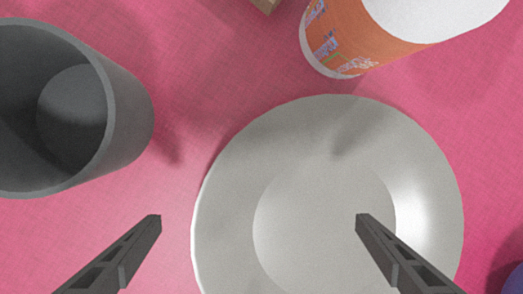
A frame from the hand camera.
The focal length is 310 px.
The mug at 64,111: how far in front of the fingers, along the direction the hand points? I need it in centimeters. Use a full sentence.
Along the tool axis, the mug at 64,111 sits beyond the tool tip by 6 cm.
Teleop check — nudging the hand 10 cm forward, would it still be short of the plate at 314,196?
no
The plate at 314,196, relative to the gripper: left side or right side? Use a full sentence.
To bring the tool in line with the plate at 314,196, nudge it right.
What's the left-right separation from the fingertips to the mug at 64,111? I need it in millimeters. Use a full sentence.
For the fingers to line up with the mug at 64,111, the hand should shift 121 mm to the left.
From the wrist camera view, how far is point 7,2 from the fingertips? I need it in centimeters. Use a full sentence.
The gap between the jaw tips and point 7,2 is about 20 cm.
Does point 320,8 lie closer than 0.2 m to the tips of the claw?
yes
